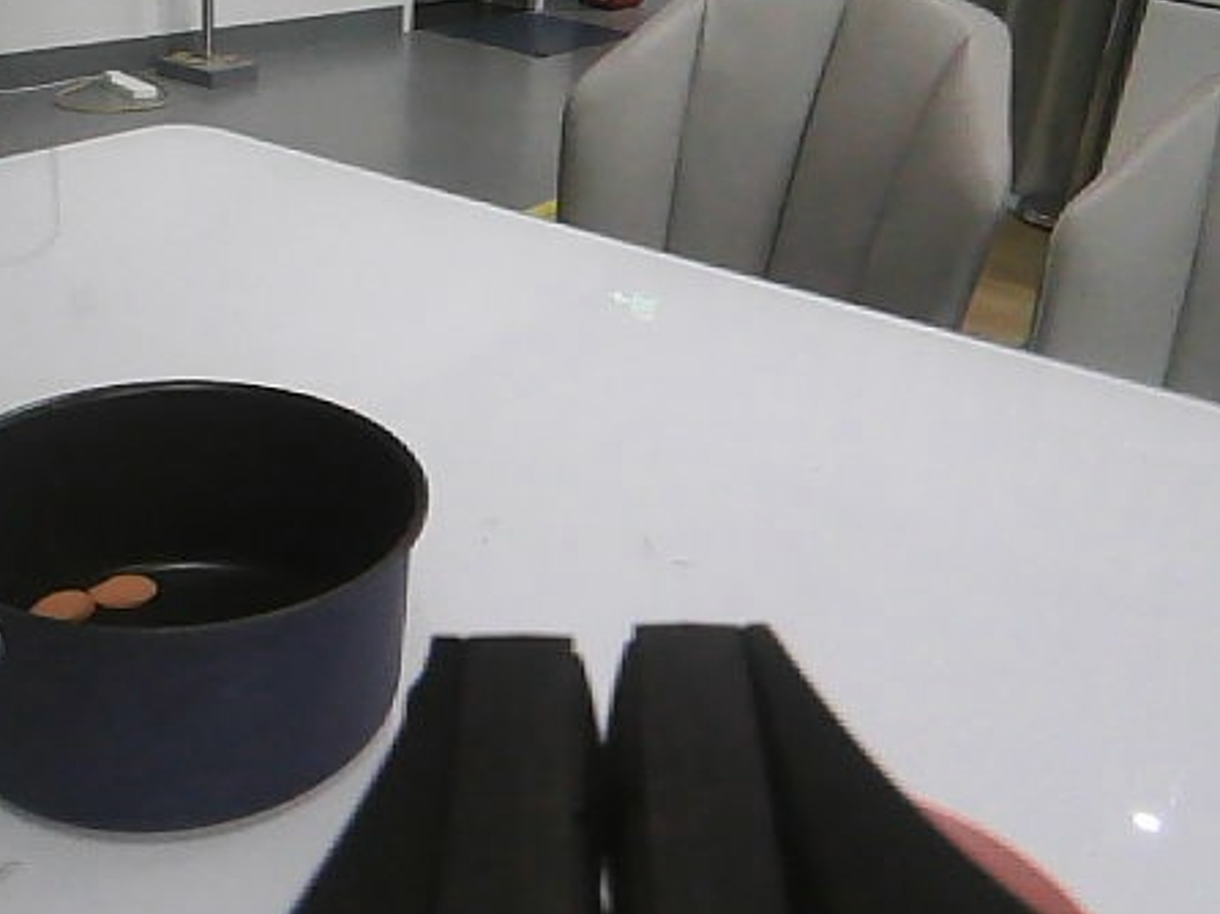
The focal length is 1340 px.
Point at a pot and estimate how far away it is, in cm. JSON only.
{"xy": [186, 710], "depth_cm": 40.8}
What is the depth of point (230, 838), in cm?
43.5
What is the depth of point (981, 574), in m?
0.64
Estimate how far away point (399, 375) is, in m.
0.77
